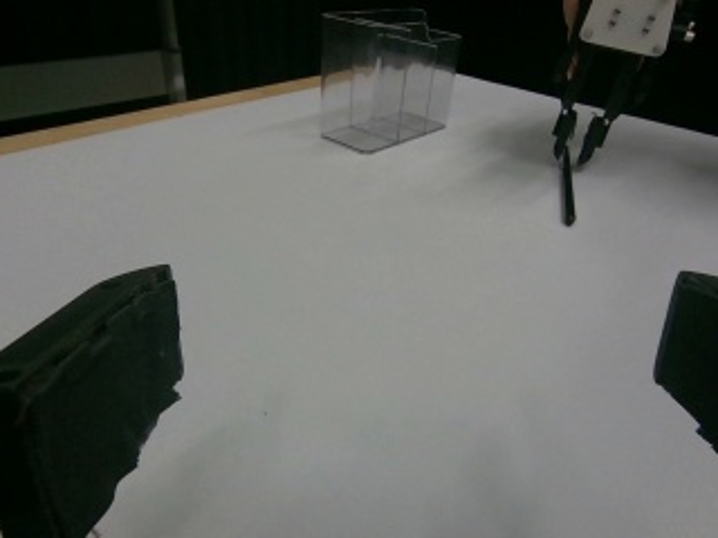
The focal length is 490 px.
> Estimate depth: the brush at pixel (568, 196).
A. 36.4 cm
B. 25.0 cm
A.
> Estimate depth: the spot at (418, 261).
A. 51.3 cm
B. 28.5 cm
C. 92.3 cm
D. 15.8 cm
B.
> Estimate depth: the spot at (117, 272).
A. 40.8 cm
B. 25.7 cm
B.
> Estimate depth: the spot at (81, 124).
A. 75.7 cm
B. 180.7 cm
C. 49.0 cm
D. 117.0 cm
C.
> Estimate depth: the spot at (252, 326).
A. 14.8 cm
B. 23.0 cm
B.
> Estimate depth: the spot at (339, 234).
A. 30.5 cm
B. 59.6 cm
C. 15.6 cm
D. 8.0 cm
A.
